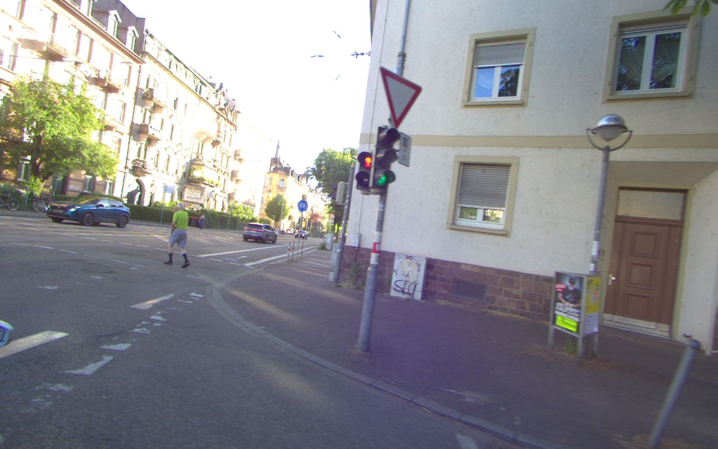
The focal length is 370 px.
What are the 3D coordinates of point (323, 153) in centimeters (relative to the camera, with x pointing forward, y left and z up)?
(4997, 505, 1054)

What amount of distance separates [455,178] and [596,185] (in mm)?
3002

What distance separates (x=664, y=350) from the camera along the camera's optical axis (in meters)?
6.88

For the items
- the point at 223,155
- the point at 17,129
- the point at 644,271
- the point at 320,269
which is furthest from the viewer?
the point at 223,155

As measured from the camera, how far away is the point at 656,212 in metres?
7.98

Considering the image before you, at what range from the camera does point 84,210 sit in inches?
778

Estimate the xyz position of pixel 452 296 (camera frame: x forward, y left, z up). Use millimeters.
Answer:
(9122, -2279, -1479)

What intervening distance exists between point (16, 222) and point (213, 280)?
573 inches

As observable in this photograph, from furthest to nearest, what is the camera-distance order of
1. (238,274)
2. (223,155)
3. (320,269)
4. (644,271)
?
(223,155), (320,269), (238,274), (644,271)

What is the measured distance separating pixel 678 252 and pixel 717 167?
5.76 ft

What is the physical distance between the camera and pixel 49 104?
24.9 m

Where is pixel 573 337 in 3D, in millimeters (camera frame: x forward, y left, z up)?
(5916, -3411, -1583)

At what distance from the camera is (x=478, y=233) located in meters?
8.94

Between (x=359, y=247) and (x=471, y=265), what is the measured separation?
298cm

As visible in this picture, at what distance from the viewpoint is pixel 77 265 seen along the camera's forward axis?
8330 mm

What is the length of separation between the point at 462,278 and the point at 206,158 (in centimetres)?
5419

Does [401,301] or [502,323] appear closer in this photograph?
[502,323]

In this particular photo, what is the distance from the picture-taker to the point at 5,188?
76.8 feet

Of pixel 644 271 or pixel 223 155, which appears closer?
pixel 644 271

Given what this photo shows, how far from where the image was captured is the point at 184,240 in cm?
1067

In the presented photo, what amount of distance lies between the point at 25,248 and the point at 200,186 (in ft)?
145

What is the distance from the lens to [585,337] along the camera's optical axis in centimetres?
547
